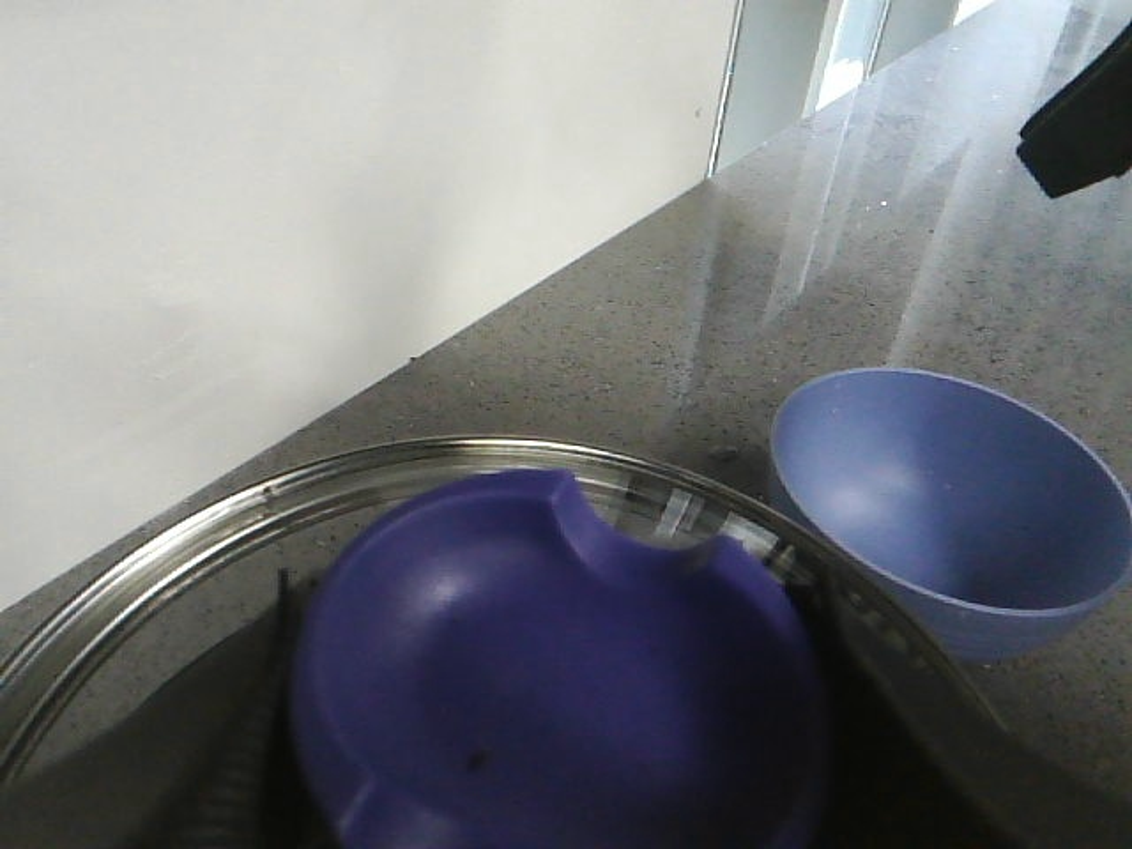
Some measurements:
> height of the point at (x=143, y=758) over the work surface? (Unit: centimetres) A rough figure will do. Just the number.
25
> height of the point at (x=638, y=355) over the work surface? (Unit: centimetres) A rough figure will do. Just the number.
0
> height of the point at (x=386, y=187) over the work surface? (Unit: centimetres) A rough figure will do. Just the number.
12
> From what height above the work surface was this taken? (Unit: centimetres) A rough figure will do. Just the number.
31
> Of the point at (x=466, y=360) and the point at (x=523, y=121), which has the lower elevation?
point at (x=466, y=360)
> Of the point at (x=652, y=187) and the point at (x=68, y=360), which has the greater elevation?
point at (x=68, y=360)
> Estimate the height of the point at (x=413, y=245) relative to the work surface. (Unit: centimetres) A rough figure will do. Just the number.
8
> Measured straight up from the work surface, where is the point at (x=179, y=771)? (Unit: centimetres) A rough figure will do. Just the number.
25
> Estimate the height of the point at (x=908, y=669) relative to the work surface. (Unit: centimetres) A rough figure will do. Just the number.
24
